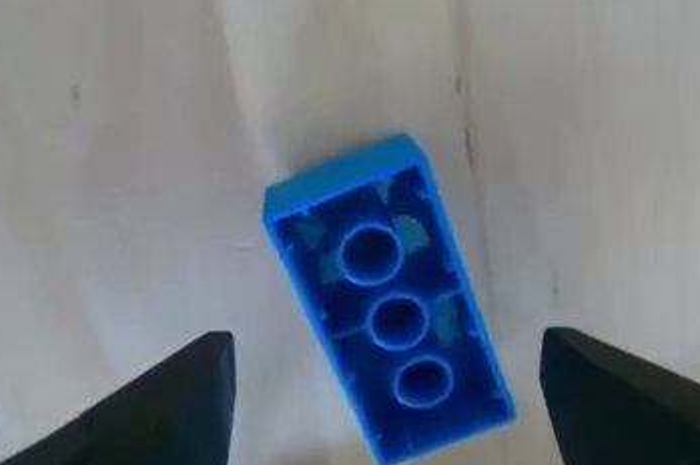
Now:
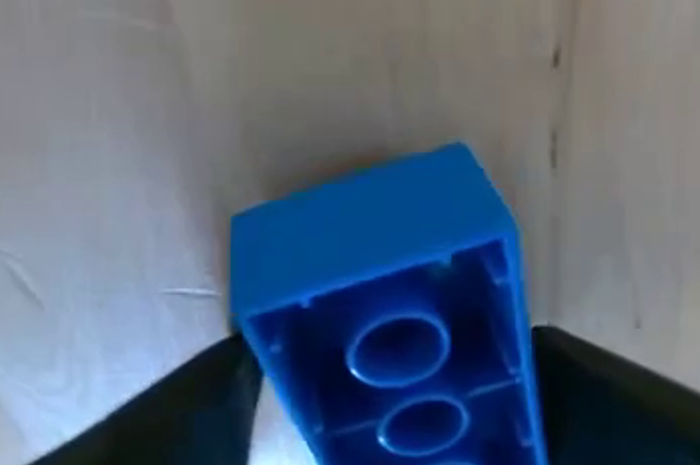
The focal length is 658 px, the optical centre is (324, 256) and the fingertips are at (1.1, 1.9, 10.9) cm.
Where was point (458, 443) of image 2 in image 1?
[426, 338]
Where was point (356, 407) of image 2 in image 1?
[350, 315]
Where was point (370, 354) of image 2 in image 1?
[353, 260]
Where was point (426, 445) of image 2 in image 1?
[403, 341]
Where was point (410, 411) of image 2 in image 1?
[386, 308]
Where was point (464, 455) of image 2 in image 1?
[433, 351]
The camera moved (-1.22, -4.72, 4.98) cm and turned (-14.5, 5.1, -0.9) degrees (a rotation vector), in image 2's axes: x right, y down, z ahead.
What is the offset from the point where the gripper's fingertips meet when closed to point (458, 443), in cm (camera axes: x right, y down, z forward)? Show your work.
In image 1: (426, 338)
Lens distortion: small
Corrected for the turn = (426, 338) rotated by (14.5, -5.1, 0.9) degrees = (366, 172)
Disparity in y = 172 - 443 = -271 px
Pixels from centre = 172 - 256 = -84 px
Depth = (focal length * move down - pixels from centre * move ahead) / disparity = (658 * (-4.72) - (-84) * 4.98) / (-271) = (-3105.76 - (-418.32)) / (-271) = -2687.44 / (-271) = 9.9 cm
Right of the camera = (x - centre x) * depth / focal length = (458 - 324) * 9.9 / 658 = 2.0 cm
Down from the camera = (y - centre y) * depth / focal length = (443 - 256) * 9.9 / 658 = 2.8 cm
Offset = (right, down, depth) - fingertips = (2.0, 2.8, 9.9) - (1.1, 1.9, 10.9) = (0.9, 0.9, -1.0) cm
Between the fingers? yes
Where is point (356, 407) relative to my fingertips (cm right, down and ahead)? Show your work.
In image 1: (350, 315)
Lens distortion: small
Corrected for the turn = (350, 315) rotated by (14.5, -5.1, 0.9) degrees = (291, 147)
Disparity in y = 147 - 407 = -260 px
Pixels from centre = 147 - 256 = -109 px
Depth = (focal length * move down - pixels from centre * move ahead) / disparity = (658 * (-4.72) - (-109) * 4.98) / (-260) = (-3105.76 - (-542.82)) / (-260) = -2562.94 / (-260) = 9.9 cm
Right of the camera = (x - centre x) * depth / focal length = (356 - 324) * 9.9 / 658 = 0.5 cm
Down from the camera = (y - centre y) * depth / focal length = (407 - 256) * 9.9 / 658 = 2.3 cm
Offset = (right, down, depth) - fingertips = (0.5, 2.3, 9.9) - (1.1, 1.9, 10.9) = (-0.6, 0.4, -1.0) cm
Between the fingers? yes
